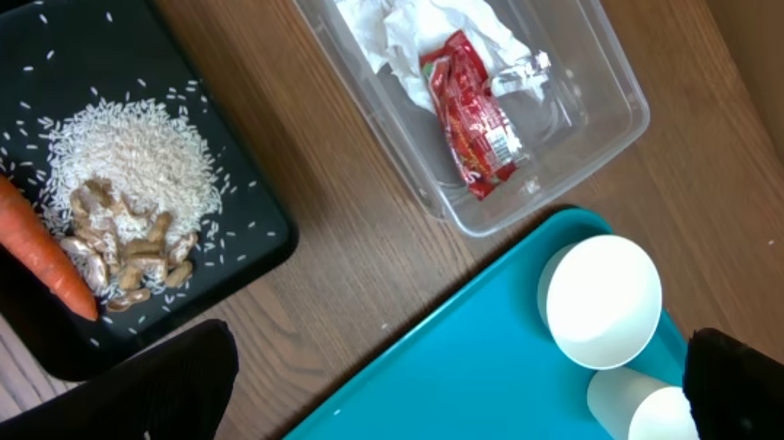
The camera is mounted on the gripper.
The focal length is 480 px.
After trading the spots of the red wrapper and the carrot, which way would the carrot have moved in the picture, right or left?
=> Right.
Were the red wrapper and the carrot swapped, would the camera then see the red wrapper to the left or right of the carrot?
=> Left.
